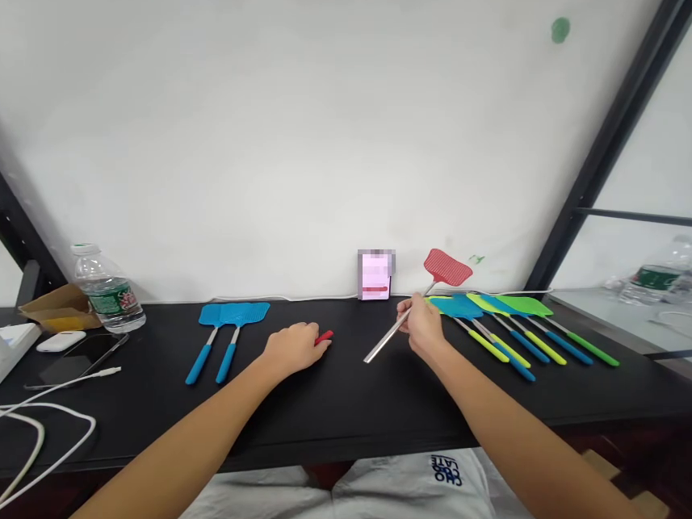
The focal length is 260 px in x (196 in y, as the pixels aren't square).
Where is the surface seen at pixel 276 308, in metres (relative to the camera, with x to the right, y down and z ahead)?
(-0.163, 0.153, 0.596)

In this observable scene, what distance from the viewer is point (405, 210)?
0.578 meters

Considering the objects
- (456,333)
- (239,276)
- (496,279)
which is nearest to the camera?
(456,333)

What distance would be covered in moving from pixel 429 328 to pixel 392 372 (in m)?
0.134

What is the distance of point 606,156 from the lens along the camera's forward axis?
1.774 feet

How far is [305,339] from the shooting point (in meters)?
0.384

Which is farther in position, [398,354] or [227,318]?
[227,318]

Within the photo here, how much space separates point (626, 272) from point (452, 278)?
0.651m

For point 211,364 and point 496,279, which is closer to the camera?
point 211,364

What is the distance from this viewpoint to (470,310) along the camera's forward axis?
58.5 centimetres

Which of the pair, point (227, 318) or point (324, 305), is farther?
point (324, 305)

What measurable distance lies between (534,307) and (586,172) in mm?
403

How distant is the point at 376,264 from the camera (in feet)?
2.081

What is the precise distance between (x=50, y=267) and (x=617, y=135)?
3.950 ft

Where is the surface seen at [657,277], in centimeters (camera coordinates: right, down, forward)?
(73.5, 5.8, 62.1)

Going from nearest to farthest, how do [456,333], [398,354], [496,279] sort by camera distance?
1. [398,354]
2. [456,333]
3. [496,279]

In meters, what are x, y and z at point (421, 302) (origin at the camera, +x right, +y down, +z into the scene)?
(0.122, 0.094, 0.414)

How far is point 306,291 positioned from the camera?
0.614 metres

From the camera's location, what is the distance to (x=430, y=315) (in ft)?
1.265

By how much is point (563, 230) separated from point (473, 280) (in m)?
0.247

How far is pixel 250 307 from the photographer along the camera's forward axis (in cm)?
58.7

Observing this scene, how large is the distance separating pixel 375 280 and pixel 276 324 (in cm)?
27.0

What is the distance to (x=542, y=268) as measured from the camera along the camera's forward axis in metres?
0.673
